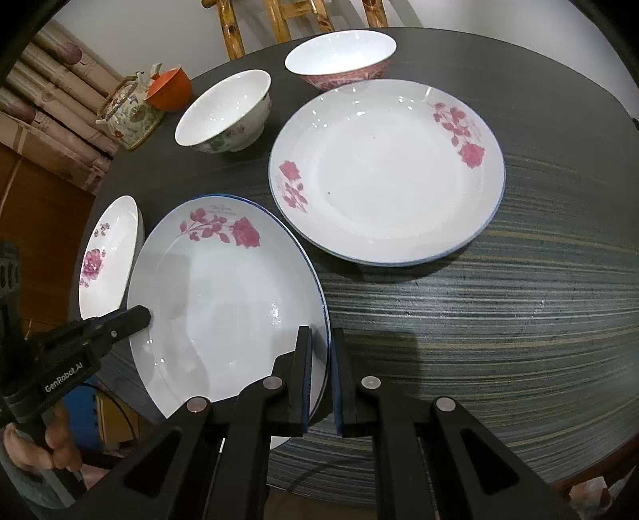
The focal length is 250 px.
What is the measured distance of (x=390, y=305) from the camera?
0.154 m

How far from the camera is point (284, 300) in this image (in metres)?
0.145

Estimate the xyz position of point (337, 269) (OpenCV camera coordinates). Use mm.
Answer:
(13, -1, 170)

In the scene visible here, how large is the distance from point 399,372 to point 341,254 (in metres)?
0.083

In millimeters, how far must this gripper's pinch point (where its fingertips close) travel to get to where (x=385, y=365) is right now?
50

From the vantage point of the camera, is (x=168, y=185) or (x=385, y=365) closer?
(x=385, y=365)

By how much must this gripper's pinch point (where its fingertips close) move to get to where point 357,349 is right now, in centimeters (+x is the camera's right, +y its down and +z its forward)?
(2.4, 1.4, 2.3)

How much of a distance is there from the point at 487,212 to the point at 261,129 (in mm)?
217

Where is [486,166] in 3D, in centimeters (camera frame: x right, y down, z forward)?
(11.9, -7.4, 13.4)

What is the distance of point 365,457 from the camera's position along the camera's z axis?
130 millimetres

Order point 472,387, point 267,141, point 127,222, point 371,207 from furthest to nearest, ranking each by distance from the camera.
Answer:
point 127,222 > point 267,141 > point 371,207 > point 472,387

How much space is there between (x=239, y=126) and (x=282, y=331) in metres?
0.168

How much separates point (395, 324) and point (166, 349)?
17.7cm

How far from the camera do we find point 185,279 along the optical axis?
0.564 feet

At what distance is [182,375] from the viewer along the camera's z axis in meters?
0.160

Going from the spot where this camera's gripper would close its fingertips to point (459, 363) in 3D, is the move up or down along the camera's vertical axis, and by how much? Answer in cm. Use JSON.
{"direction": "down", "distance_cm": 2.3}

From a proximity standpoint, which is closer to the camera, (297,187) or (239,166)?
(297,187)

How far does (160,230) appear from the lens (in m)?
0.161

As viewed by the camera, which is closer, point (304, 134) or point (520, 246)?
point (520, 246)

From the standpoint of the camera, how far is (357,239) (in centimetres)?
15.5

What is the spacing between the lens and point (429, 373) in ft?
0.444

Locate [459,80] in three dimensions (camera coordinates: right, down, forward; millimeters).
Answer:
(160, -217, 183)

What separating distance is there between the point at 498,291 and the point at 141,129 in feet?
1.864

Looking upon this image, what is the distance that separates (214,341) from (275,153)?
0.147 m

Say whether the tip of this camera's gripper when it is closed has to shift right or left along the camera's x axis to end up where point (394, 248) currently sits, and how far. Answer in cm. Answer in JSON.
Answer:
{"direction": "right", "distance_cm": 4.5}

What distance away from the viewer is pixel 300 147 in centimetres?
18.3

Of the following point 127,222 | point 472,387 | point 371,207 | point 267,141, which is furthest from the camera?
point 127,222
